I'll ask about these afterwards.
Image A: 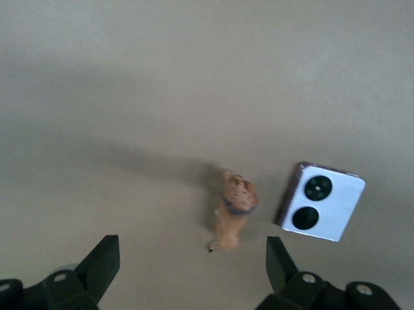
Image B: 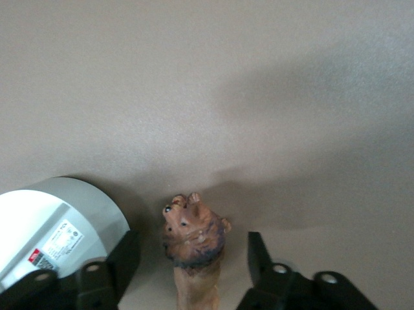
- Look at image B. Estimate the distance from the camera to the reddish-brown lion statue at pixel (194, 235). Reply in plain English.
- About 0.125 m from the camera.
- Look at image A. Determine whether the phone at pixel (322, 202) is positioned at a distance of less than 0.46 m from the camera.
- Yes
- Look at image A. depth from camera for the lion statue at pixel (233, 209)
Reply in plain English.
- Its depth is about 0.229 m.
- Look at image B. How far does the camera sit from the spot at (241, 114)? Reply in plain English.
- Somewhere near 0.180 m.
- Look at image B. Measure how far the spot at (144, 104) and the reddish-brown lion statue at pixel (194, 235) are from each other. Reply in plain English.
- Somewhere around 0.110 m.
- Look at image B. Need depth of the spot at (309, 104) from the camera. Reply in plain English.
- Approximately 0.172 m.
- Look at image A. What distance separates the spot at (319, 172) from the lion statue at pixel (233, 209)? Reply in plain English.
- I get 0.114 m.
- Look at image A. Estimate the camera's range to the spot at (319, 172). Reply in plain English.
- That's 0.275 m.
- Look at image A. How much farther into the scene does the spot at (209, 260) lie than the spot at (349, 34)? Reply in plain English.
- About 0.086 m.
